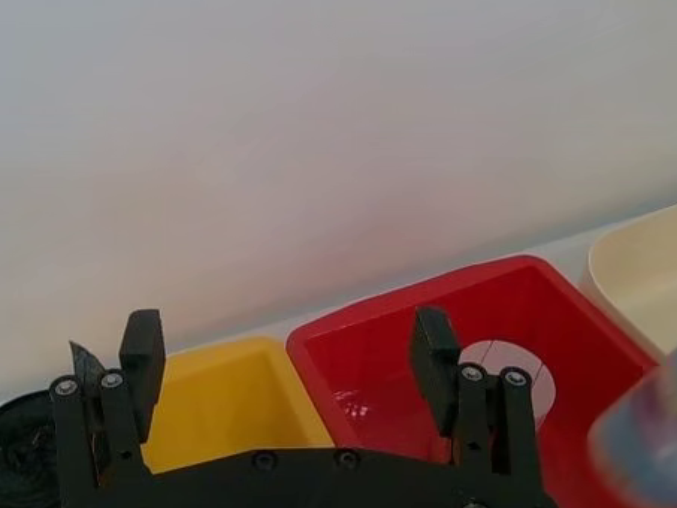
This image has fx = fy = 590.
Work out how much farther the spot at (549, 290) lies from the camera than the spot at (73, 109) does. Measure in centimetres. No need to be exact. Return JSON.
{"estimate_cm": 8}
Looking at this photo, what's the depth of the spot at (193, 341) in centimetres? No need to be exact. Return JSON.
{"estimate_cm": 43}
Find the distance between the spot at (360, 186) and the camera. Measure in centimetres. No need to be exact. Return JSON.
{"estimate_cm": 40}
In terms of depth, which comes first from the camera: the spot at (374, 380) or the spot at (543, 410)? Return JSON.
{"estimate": "spot at (543, 410)"}
